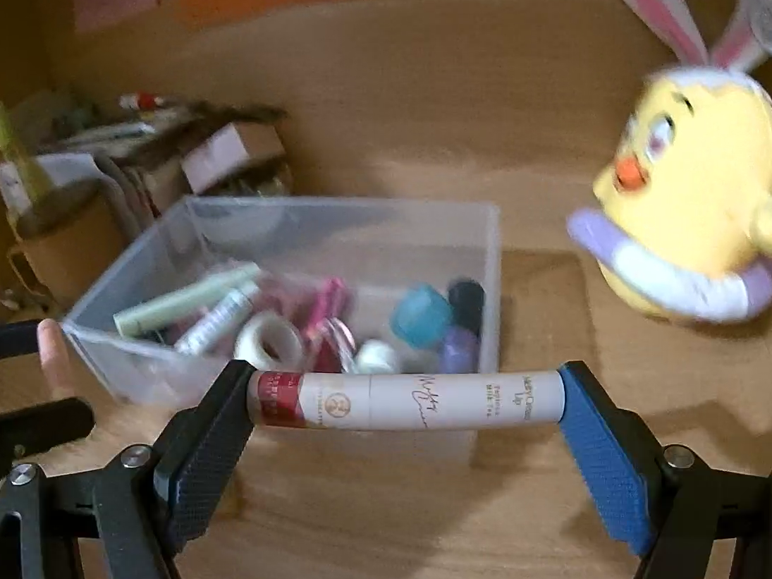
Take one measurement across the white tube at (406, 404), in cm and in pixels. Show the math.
Physical span ≈ 1.5 cm
Opposite edges: (406, 373), (406, 430)
Span in the image = 430 − 373 = 57 px
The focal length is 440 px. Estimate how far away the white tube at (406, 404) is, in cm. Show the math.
Distance = focal length × physical span ÷ span in the image = 440 × 1.5 ÷ 57 = 11.6 cm
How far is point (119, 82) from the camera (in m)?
0.403
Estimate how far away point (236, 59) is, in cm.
37.2
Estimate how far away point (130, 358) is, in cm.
21.3
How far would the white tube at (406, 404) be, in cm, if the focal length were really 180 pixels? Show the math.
Distance = focal length × physical span ÷ span in the image = 180 × 1.5 ÷ 57 = 4.7 cm
